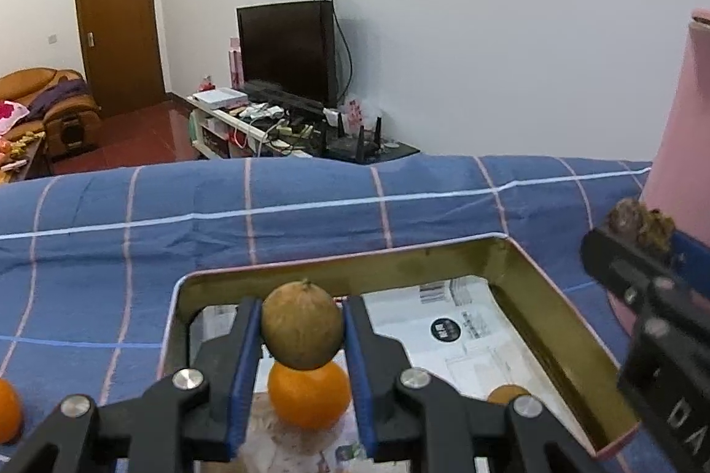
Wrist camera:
closer to camera (the orange at x=306, y=399 vs the round brownish-green fruit at x=303, y=329) = the round brownish-green fruit
breadth of the round brownish-green fruit at x=303, y=329 = 2.4 centimeters
